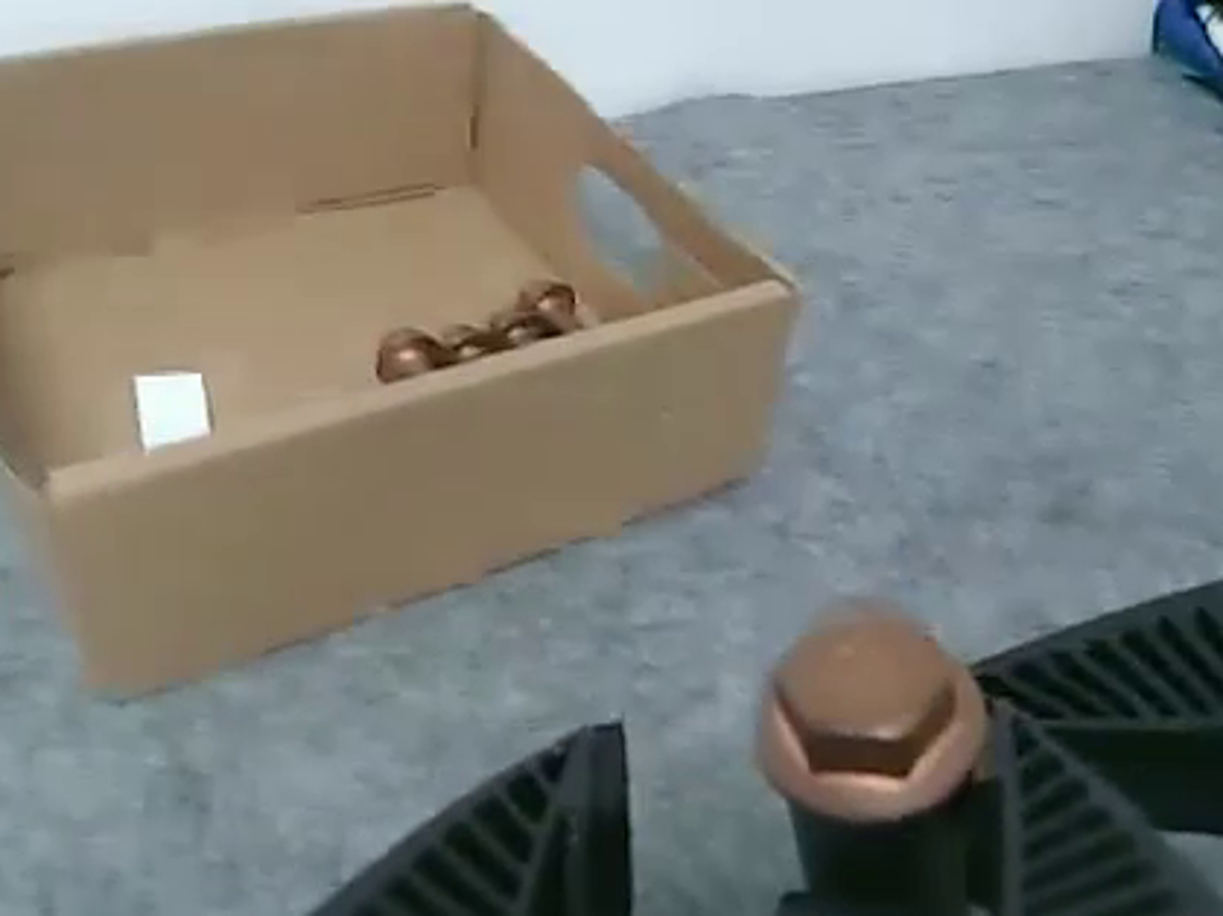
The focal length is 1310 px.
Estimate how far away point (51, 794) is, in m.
0.29
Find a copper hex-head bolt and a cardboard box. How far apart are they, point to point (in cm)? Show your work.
Copper hex-head bolt: at (874, 719), depth: about 11.5 cm
Cardboard box: at (252, 199), depth: about 44.8 cm
Difference in the image plane: about 21.4 cm
Depth difference = 44.8 - 11.5 = 33.3 cm
Total distance = sqrt(difference in the image plane^2 + depth difference^2) = sqrt(21.4^2 + 33.3^2) = 39.6 cm
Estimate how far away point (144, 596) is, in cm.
28.9
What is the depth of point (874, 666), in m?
0.12
